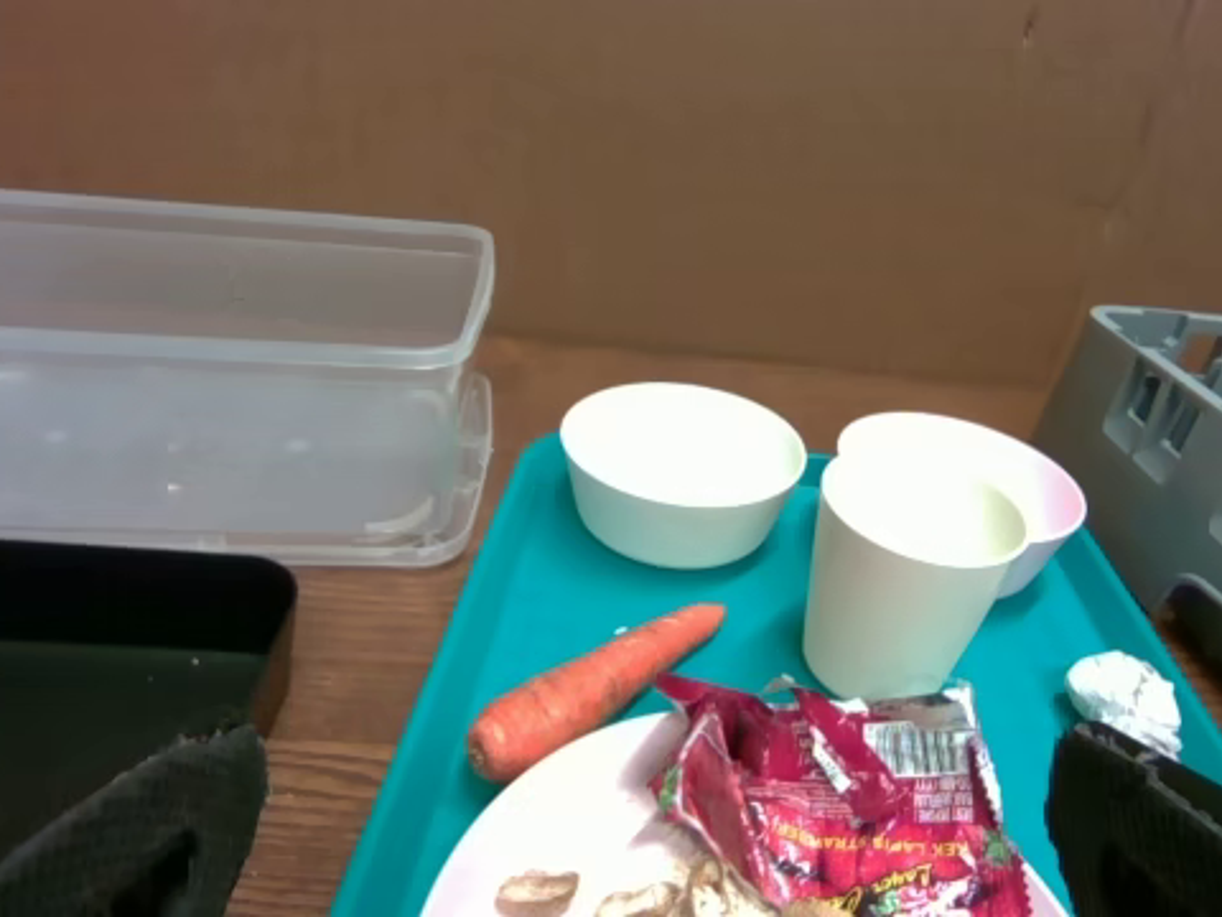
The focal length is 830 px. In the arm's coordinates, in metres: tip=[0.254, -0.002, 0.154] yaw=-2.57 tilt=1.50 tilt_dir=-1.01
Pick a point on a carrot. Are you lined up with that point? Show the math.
Carrot: pixel (586, 689)
Going straight down, the gripper lands: below the picture
Offset right in the picture ≈ -0.006 m
Offset up in the picture ≈ 0.142 m
Picture right, in the arm's axes = (cos(yaw), sin(yaw)) = (cos(-2.57), sin(-2.57)) = (-0.841, -0.541)
Picture up, in the arm's axes = (-sin(yaw), cos(yaw)) = (0.541, -0.841)
Move = offset right · picture right + offset up · picture up = -0.006 · (-0.841, -0.541) + 0.142 · (0.541, -0.841) = (0.082, -0.116) m
New position = tip + move = (0.254, -0.002) + (0.082, -0.116) = (0.336, -0.118) m
Length of the move = √(0.082² + (-0.116)²) = 0.142 m
Lined up (within 0.02 m)? 0.142 ≥ 0.02, so no
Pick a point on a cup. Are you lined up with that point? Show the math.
Cup: pixel (920, 526)
Going straight down, the gripper lands: below the picture
Offset right in the picture ≈ 0.121 m
Offset up in the picture ≈ 0.212 m
Picture right, in the arm's axes = (cos(yaw), sin(yaw)) = (cos(-2.57), sin(-2.57)) = (-0.841, -0.541)
Picture up, in the arm's axes = (-sin(yaw), cos(yaw)) = (0.541, -0.841)
Move = offset right · picture right + offset up · picture up = 0.121 · (-0.841, -0.541) + 0.212 · (0.541, -0.841) = (0.013, -0.244) m
New position = tip + move = (0.254, -0.002) + (0.013, -0.244) = (0.267, -0.246) m
Length of the move = √(0.013² + (-0.244)²) = 0.244 m
Lined up (within 0.02 m)? 0.244 ≥ 0.02, so no
